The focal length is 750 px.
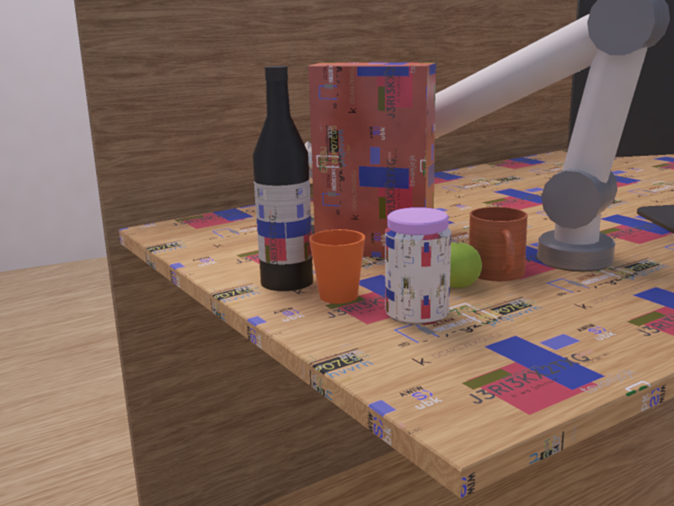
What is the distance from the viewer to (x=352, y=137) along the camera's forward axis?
1128mm

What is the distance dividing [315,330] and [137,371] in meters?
0.720

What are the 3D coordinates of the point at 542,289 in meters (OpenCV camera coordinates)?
(0.281, 0.050, 1.024)

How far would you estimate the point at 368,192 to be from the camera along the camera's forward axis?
1.146 meters

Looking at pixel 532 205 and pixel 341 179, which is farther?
pixel 532 205

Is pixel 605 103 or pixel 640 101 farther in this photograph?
pixel 640 101

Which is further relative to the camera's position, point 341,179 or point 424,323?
point 341,179

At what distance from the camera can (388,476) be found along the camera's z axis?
1.871m

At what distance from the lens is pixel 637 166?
1756 mm

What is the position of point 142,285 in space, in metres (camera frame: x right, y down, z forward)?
(-0.381, 0.064, 1.474)

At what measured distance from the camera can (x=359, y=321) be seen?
937 millimetres

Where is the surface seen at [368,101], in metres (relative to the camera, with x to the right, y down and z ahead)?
(0.046, -0.222, 1.103)

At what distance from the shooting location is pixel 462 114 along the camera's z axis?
1161 mm

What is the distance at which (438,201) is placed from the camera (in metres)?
1.499

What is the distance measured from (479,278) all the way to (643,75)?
0.460 metres

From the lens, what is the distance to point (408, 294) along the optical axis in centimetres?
90.6

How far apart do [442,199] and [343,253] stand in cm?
59.3

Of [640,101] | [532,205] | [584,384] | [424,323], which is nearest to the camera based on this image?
[584,384]

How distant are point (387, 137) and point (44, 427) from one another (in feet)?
4.999

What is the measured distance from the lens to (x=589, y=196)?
105.1 cm

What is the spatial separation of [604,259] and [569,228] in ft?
0.216

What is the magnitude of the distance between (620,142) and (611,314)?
42.4cm

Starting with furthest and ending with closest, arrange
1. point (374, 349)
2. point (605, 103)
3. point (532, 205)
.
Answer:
point (532, 205) → point (605, 103) → point (374, 349)
